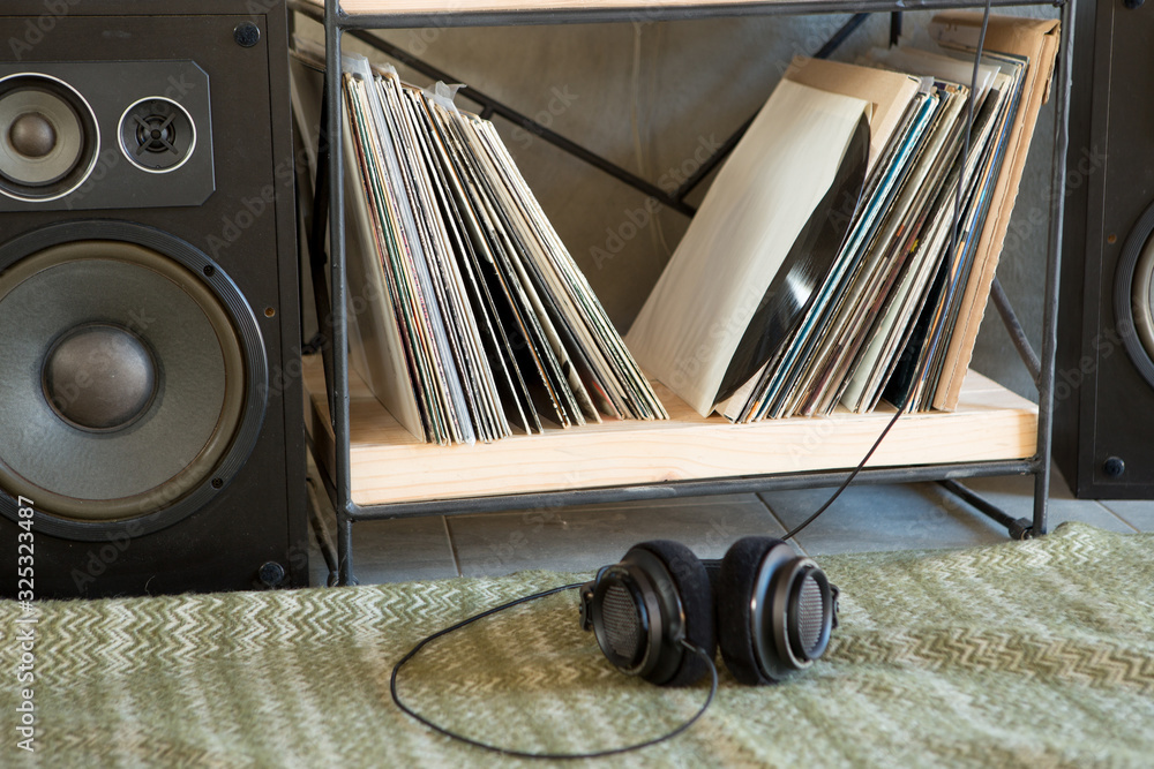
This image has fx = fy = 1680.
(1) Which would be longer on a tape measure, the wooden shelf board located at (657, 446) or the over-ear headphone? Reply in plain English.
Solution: Judging true size, the larger of the wooden shelf board located at (657, 446) and the over-ear headphone is the wooden shelf board.
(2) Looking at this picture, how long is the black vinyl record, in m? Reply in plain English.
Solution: At its longest, the black vinyl record measures roughly 0.27m.
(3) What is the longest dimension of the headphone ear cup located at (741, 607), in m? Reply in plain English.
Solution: Tip to tip, the headphone ear cup located at (741, 607) measures about 0.10m.
